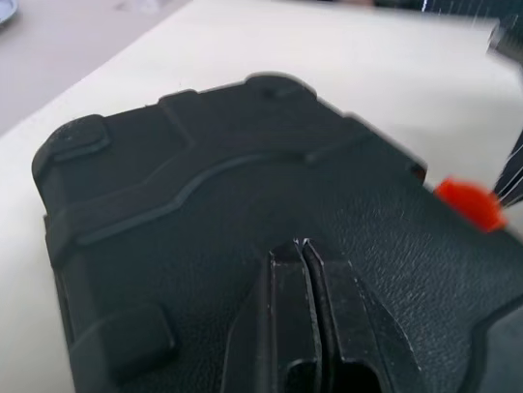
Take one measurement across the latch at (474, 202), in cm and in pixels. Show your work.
Physical size ≈ 2.9 cm
Edges: (444, 179), (505, 225)
Apparent size = √((505 − 444)² + (225 − 179)²) = 76 px
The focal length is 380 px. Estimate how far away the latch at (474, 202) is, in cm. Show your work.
Depth = focal length × physical size ÷ apparent size = 380 × 2.9 ÷ 76 = 14.5 cm
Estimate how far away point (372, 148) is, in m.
0.157
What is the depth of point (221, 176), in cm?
14.3
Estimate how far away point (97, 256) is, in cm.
12.1
